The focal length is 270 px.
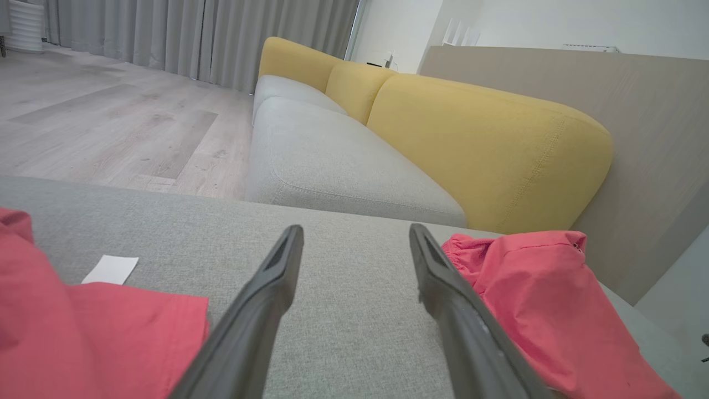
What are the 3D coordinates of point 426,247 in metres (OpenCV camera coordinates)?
(0.023, 0.012, 0.089)

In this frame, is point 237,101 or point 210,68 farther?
point 210,68

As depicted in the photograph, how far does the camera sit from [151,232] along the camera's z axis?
24.8 centimetres

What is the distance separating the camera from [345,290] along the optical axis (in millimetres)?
256

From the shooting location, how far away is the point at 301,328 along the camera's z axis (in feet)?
0.67

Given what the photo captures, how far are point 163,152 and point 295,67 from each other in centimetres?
166.7

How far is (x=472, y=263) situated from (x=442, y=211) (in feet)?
1.38

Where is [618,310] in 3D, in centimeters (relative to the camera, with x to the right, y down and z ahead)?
(45.9, 17.1, 44.9)

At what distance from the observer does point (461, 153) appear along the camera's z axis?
34.25 inches

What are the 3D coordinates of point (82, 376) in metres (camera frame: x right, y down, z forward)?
(-0.119, 0.071, 0.110)

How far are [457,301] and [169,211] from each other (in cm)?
31.3

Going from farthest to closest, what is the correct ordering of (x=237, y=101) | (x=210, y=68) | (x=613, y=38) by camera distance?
(x=210, y=68) > (x=237, y=101) > (x=613, y=38)

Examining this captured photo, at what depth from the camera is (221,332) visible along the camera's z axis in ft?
0.20

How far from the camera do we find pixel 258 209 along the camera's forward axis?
13.84 inches

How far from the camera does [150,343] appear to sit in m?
0.14

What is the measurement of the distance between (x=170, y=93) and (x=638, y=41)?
282.1 cm

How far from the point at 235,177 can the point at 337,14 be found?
2815 mm

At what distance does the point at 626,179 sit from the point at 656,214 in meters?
0.12

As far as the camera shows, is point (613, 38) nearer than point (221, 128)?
Yes

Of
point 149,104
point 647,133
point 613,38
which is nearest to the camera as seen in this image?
point 647,133

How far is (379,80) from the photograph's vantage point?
5.131 feet

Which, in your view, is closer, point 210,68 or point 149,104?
point 149,104

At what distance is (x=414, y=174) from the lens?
832 millimetres
